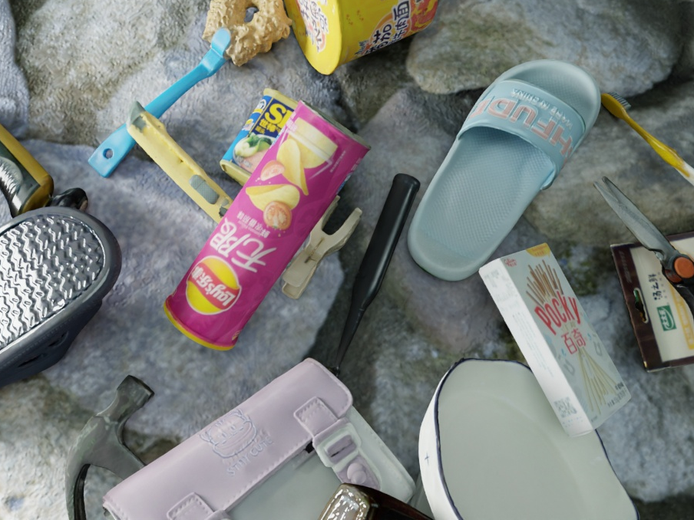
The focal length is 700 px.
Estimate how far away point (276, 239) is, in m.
0.549
